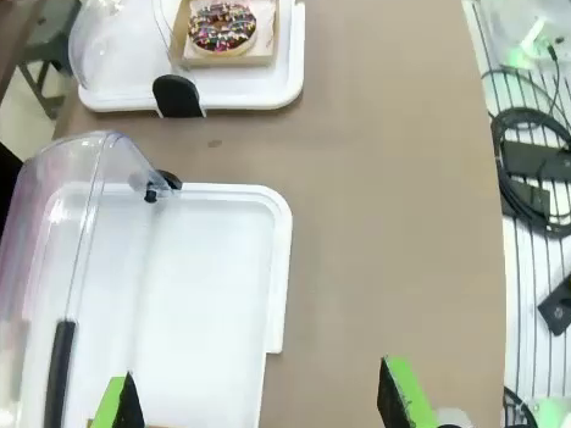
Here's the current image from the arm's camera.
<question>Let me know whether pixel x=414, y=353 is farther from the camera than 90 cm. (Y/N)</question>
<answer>N</answer>
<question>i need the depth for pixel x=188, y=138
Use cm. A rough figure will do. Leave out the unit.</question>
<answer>54</answer>
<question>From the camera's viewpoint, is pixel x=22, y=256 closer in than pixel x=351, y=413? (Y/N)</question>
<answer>Y</answer>
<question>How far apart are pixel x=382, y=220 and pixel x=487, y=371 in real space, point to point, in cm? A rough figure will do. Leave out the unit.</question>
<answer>21</answer>
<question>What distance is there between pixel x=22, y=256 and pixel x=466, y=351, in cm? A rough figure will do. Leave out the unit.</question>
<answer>44</answer>
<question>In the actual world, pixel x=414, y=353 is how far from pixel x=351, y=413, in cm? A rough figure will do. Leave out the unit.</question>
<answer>9</answer>
